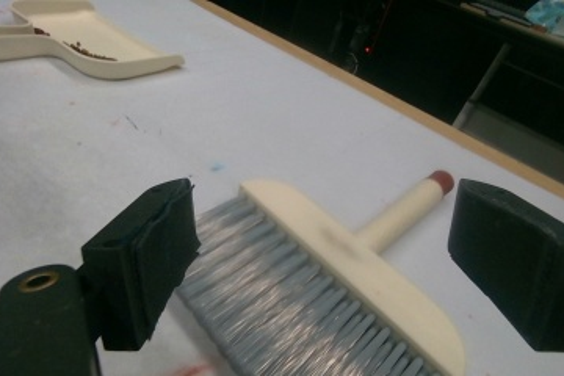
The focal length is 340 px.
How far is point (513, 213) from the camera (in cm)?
7.8
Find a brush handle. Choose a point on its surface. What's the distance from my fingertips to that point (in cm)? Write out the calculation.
Where the fingertips would meet: pixel (322, 214), depth ≈ 11.2 cm
Brush handle: pixel (379, 232), depth ≈ 22.7 cm
Forward = object depth − fingertip depth = 22.7 − 11.2 = 11.5 cm
Right of the fingertips ≈ 4.8 cm
Down from the fingertips ≈ 2.1 cm
Straight-line distance = √(forward² + right² + down²) = √(11.5² + 4.8² + 2.1²) = 12.6 cm
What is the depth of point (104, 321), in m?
0.068
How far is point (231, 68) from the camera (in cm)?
41.6
